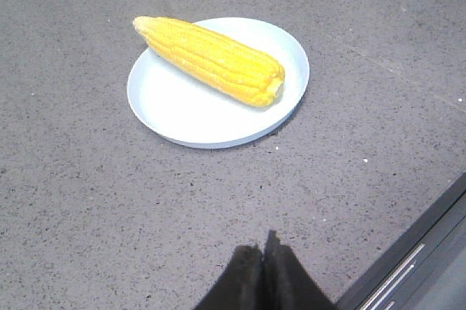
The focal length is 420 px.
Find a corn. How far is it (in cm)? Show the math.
Location: (213, 59)
Edge pixels: (195, 78), (218, 32)
Size in the image = √((218 - 195)² + (78 - 32)²) = 51 px
Physical size ≈ 4.9 cm
Distance from the camera = focal length · physical size / size in the image = 420 · 4.9 / 51 = 40.4 cm
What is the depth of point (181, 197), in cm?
36.0
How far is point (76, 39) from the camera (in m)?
0.504
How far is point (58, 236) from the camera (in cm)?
34.7
